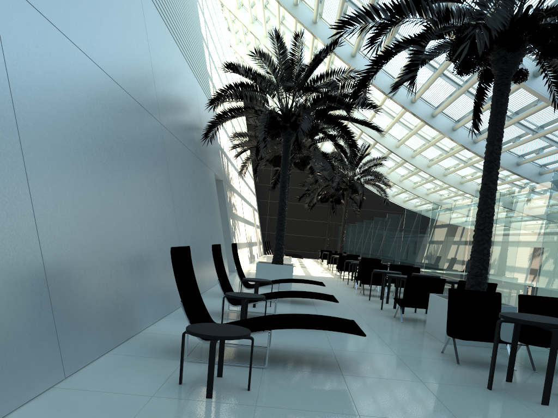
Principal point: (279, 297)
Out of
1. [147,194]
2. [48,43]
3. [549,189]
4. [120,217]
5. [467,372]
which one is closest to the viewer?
[48,43]

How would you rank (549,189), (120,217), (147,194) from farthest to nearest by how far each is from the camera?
1. (549,189)
2. (147,194)
3. (120,217)

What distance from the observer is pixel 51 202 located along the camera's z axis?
13.6ft

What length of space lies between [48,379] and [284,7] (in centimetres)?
1855

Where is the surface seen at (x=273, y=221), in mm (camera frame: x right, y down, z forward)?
(-408, -6004, 37458)

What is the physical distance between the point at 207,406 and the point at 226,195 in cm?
1443

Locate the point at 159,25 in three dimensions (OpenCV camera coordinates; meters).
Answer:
(-2.40, -5.49, 9.59)

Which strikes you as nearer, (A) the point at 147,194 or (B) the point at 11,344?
(B) the point at 11,344

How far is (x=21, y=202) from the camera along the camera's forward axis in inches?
145

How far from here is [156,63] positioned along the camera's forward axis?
28.9 feet

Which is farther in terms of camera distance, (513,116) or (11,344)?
(513,116)

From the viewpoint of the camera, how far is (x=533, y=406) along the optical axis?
14.4 ft

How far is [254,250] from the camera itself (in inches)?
1083

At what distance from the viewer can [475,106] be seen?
8882 mm

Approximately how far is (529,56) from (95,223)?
12436 millimetres

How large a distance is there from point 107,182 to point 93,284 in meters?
1.42

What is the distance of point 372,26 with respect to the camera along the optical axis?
719 cm

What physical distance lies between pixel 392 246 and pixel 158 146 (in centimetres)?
1185

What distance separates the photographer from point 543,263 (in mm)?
6890

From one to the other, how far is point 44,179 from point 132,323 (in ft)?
7.13

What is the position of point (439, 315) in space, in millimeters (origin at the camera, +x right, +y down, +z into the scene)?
(2496, 282, 7390)

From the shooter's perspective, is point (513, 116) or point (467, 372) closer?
point (467, 372)

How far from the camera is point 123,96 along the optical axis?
6591 millimetres
